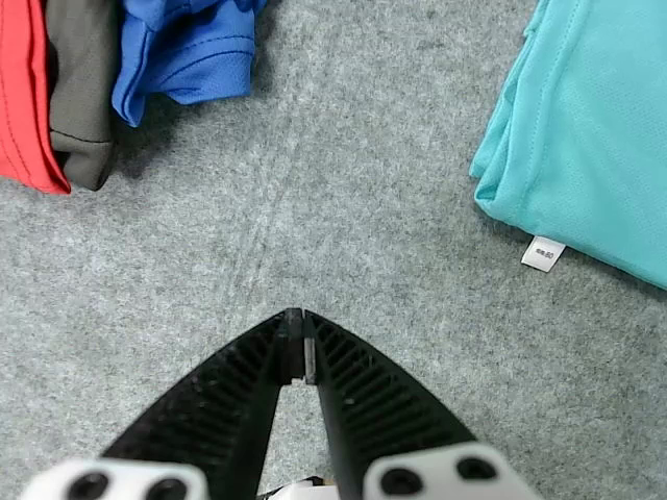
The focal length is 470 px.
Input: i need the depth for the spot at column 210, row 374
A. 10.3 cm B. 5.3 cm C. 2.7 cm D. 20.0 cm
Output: A
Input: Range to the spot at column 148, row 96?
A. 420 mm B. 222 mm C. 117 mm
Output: B
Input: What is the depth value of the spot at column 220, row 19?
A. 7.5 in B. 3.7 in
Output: A
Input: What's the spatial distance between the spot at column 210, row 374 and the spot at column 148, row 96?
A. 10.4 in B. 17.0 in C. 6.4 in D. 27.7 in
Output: C
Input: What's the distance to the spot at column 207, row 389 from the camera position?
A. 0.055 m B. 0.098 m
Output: B
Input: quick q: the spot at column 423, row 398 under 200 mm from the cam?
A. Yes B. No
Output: A
